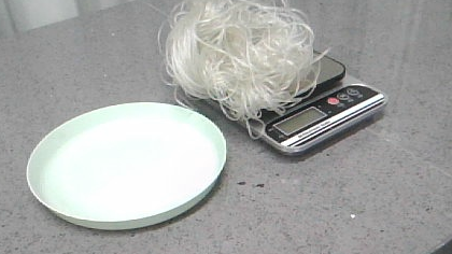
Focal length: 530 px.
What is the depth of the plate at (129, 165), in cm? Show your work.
Real span ≈ 17.8 cm
Opposite edges: (27, 174), (225, 158)
Span in pixels = sqrt((225 - 27)^2 + (174 - 158)^2) = 199 px
Distance from the camera = focal length * real span / span in pixels = 530 * 17.8 / 199 = 47.4 cm
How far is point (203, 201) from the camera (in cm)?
46.5
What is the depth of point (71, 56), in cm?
70.1
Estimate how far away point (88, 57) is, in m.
0.70
